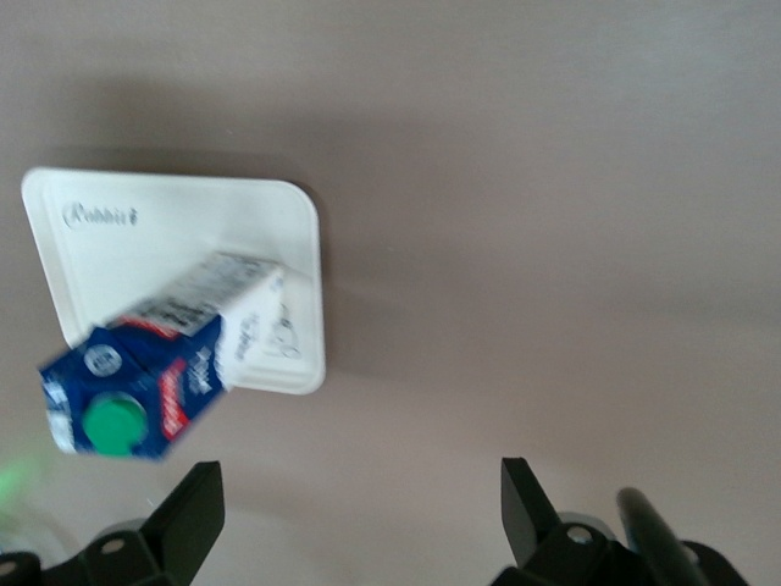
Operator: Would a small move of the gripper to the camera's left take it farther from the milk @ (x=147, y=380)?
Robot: no
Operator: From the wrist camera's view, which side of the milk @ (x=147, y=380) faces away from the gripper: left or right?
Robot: left
